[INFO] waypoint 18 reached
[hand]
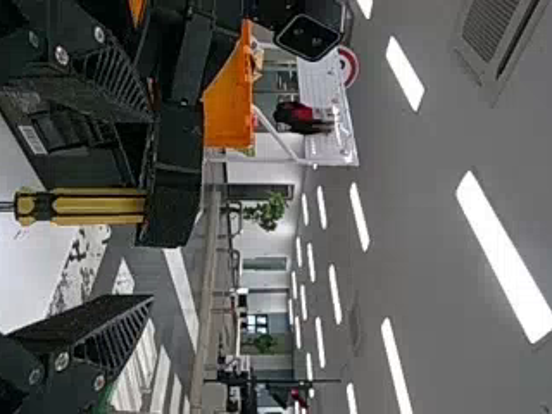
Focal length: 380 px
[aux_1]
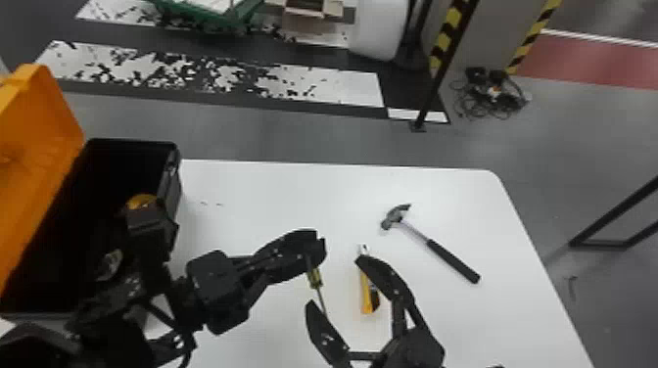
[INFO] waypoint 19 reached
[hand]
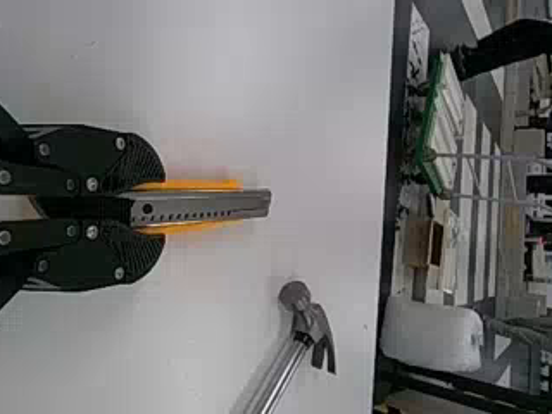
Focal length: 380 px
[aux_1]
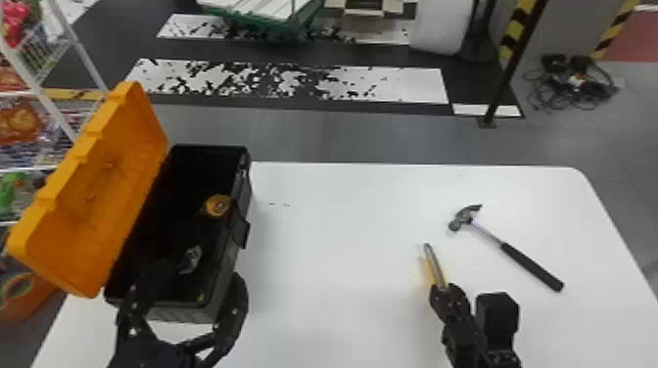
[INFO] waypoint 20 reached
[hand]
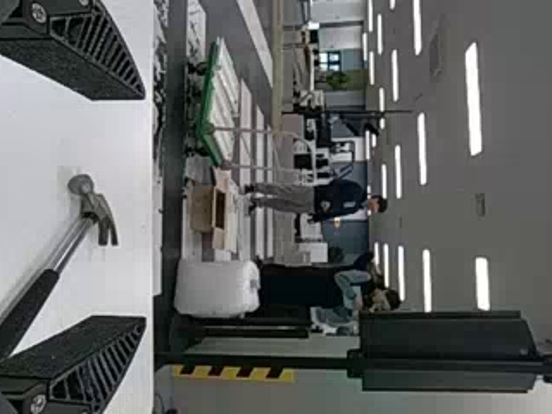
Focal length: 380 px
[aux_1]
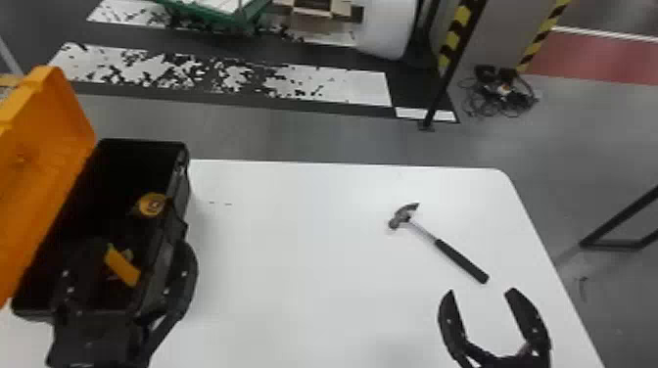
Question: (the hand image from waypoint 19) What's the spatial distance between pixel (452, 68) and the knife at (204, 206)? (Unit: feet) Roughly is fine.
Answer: 10 feet

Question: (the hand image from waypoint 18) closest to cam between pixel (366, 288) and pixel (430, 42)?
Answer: pixel (430, 42)

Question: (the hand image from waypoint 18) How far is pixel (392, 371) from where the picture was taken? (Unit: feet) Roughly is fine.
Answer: 14 feet

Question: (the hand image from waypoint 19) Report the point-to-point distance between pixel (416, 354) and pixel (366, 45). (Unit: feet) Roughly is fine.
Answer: 7 feet

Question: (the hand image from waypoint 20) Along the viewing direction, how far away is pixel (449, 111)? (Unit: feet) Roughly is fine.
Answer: 17 feet

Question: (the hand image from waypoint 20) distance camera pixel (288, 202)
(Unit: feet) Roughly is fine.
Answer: 16 feet

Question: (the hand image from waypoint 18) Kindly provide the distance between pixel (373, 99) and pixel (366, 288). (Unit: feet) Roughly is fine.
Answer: 10 feet

